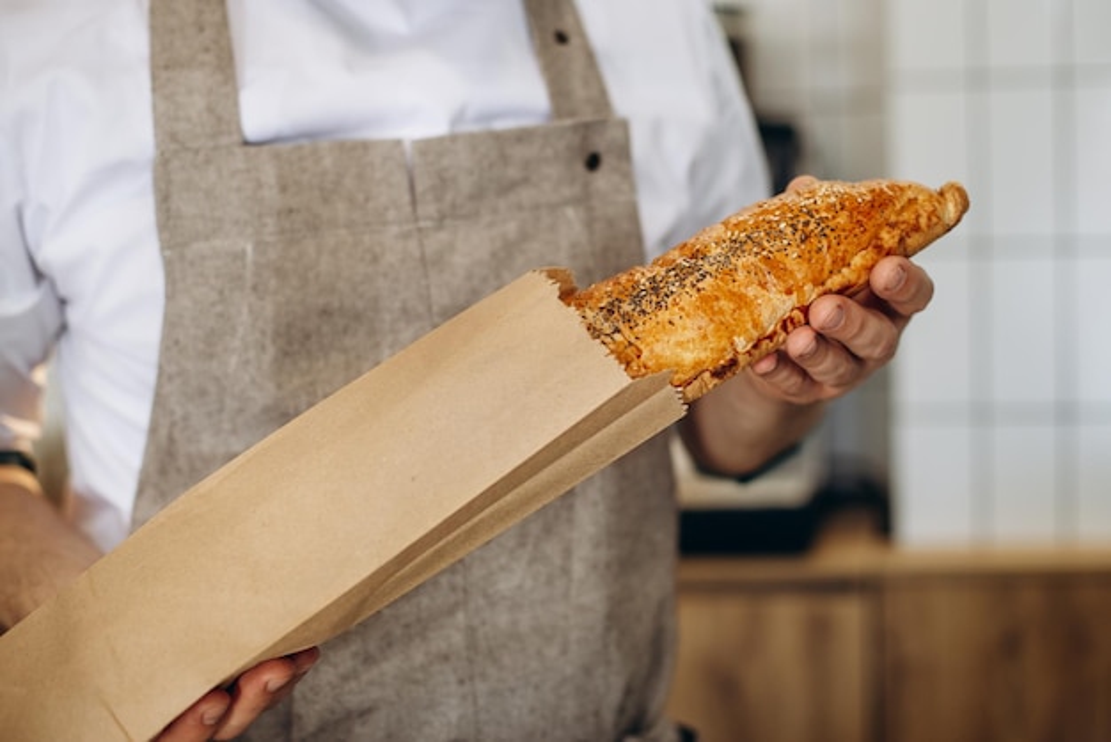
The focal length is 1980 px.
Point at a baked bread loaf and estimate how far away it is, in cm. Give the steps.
Location: (760, 277)
Edge pixels: (607, 345), (959, 185)
Size in the image = √((959 - 607)² + (345 - 185)²) = 387 px
Real size ≈ 21.0 cm
Depth = focal length × real size / size in the image = 1980 × 21.0 / 387 = 107.4 cm
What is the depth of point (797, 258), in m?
1.077
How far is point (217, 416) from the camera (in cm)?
117.1
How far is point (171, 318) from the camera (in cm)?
116.0
